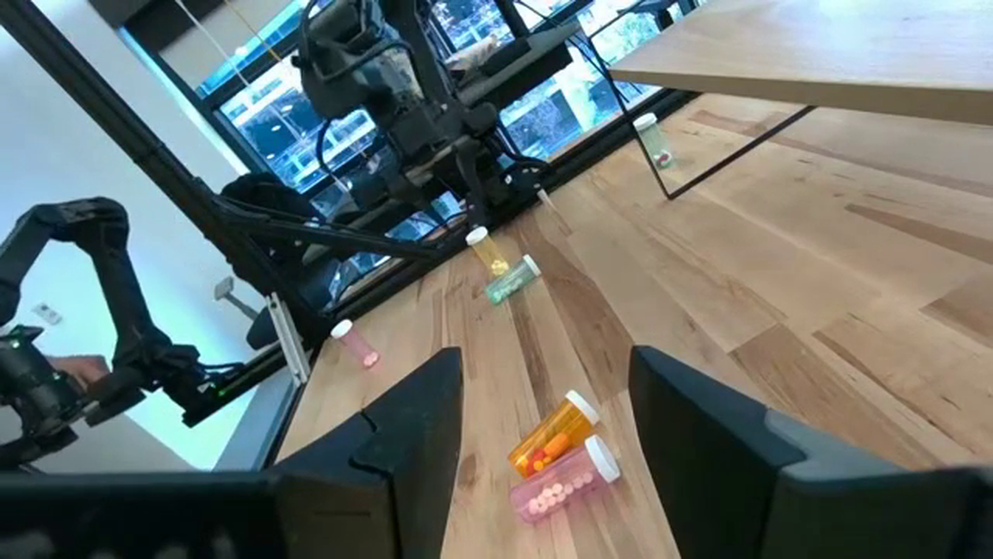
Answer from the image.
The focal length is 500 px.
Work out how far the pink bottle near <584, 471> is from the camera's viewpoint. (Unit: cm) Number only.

30.2

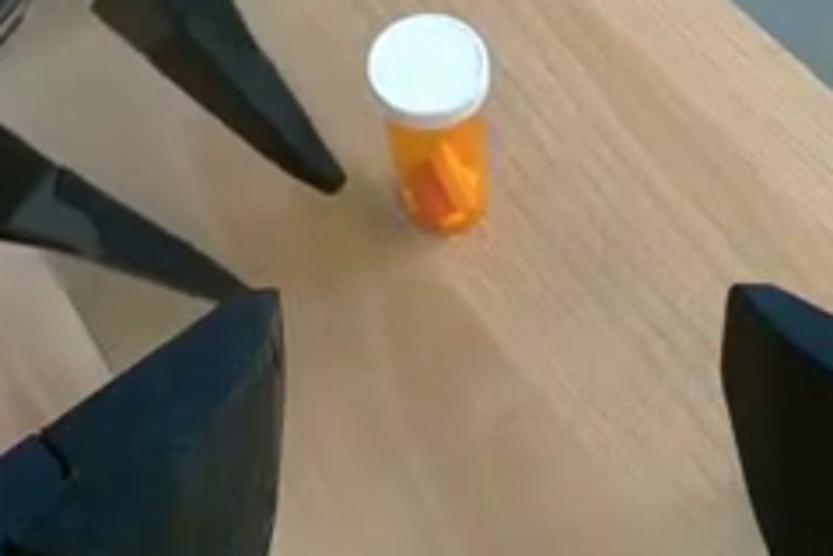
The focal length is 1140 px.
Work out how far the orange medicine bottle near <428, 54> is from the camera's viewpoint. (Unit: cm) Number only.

23.8

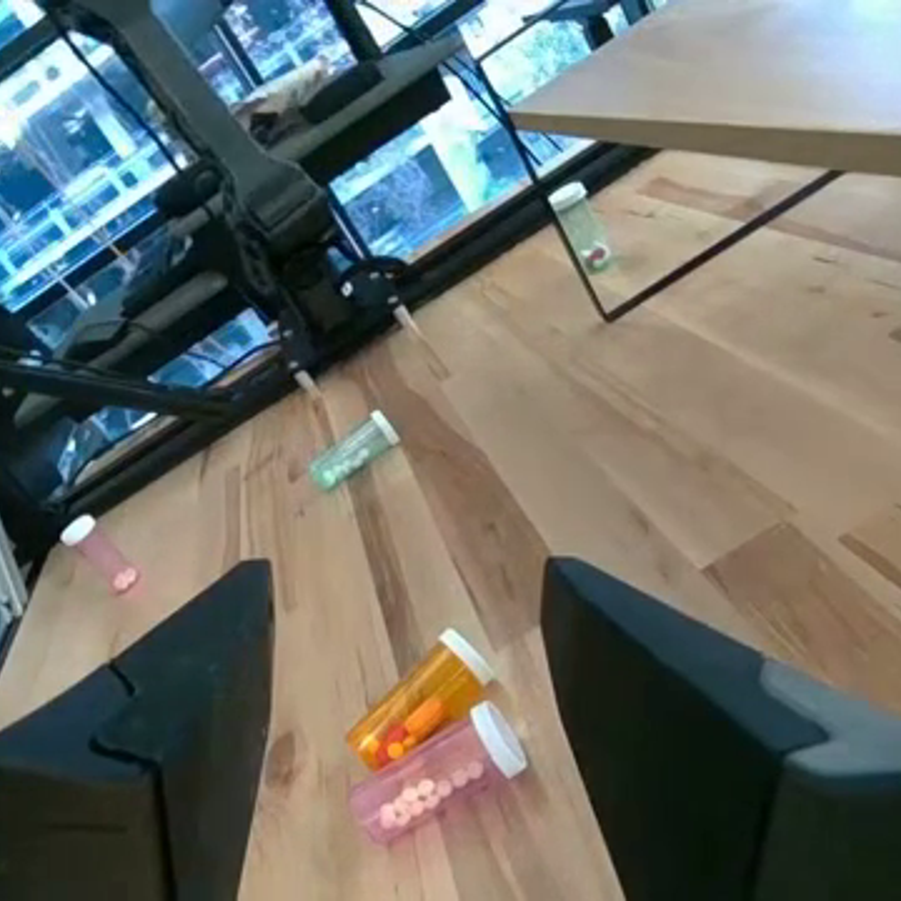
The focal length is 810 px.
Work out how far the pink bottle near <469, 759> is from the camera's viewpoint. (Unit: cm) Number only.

30.3

